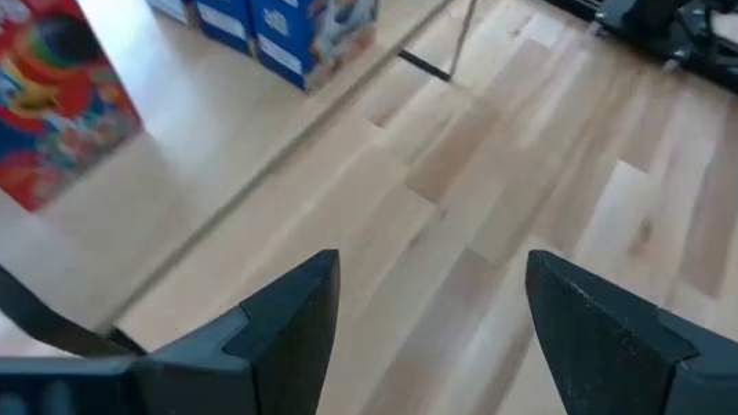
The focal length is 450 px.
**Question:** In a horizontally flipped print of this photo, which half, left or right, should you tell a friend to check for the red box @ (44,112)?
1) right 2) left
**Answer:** 1)

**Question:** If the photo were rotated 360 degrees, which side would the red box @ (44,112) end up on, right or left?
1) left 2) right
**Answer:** 1)

